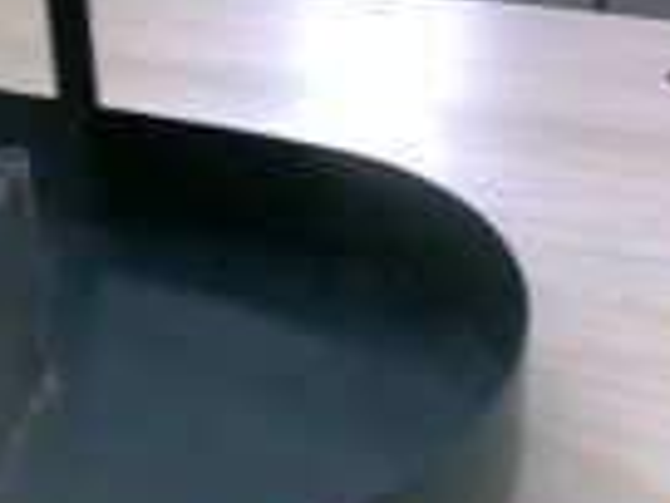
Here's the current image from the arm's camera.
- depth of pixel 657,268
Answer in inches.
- 11.2 inches.
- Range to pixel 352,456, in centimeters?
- 21.2 centimeters.
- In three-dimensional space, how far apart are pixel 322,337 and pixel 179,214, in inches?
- 2.9 inches.
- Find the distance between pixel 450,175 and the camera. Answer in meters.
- 0.345 meters.
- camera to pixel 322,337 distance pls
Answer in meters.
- 0.250 meters.
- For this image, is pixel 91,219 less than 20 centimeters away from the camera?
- No.
